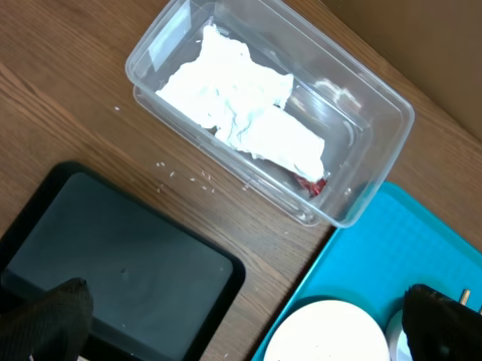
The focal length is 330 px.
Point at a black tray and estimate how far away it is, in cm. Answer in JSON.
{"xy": [85, 234], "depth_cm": 41.5}
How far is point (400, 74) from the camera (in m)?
0.537
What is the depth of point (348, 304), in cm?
46.3
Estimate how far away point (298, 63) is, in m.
0.472
